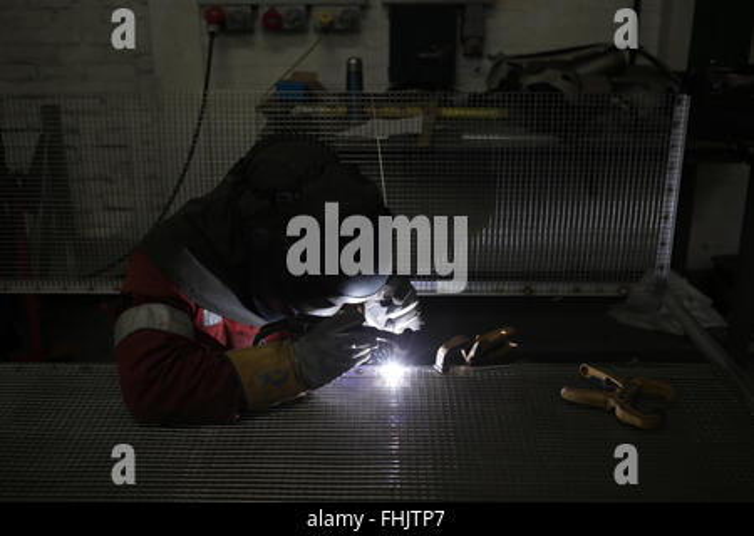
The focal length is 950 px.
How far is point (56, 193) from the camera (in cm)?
247.2
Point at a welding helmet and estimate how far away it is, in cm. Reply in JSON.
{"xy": [257, 238], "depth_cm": 165.2}
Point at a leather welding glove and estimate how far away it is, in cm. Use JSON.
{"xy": [332, 347], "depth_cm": 175.1}
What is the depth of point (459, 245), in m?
2.220
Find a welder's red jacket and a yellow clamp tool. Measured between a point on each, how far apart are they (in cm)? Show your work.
Welder's red jacket: at (196, 360), depth ≈ 168.0 cm
Yellow clamp tool: at (620, 396), depth ≈ 175.2 cm
Offset in the image plane ≈ 77.3 cm
Depth offset = 175.2 - 168.0 = 7.2 cm
Straight-line distance = sqrt(offset in the image plane^2 + depth offset^2) = sqrt(77.3^2 + 7.2^2) = 77.6 cm
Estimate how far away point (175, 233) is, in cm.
171.9
